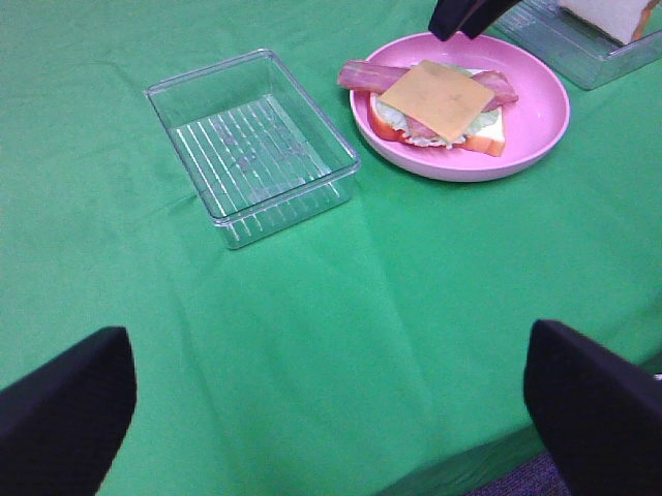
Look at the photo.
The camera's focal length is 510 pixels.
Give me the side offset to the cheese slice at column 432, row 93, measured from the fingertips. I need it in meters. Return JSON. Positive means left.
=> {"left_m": -0.106}
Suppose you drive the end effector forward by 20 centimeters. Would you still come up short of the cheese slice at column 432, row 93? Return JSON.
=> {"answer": true}
